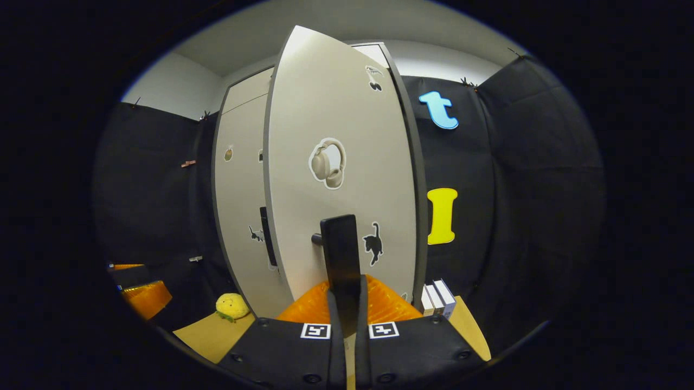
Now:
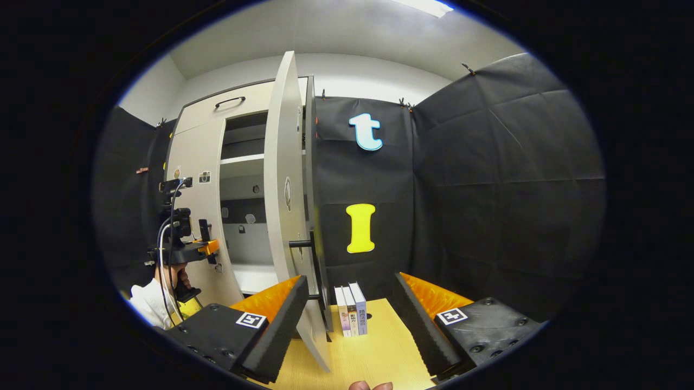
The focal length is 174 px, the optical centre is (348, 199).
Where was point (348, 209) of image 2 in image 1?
[429, 194]
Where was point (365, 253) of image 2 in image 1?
[445, 245]
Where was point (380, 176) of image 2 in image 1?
[460, 158]
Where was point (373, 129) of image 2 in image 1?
[445, 107]
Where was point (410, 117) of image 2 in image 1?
[477, 97]
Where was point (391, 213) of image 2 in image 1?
[472, 199]
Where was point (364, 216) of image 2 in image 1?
[445, 202]
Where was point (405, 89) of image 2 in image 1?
[463, 68]
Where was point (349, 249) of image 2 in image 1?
[429, 240]
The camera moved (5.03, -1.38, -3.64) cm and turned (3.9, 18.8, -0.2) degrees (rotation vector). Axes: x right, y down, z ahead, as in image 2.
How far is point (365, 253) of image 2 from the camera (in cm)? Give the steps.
In image 1: (445, 245)
Lens distortion: too large to triangulate
Depth ≈ 38.3 cm
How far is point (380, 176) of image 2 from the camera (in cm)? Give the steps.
In image 1: (460, 158)
Lens distortion: too large to triangulate
Depth ≈ 40.5 cm
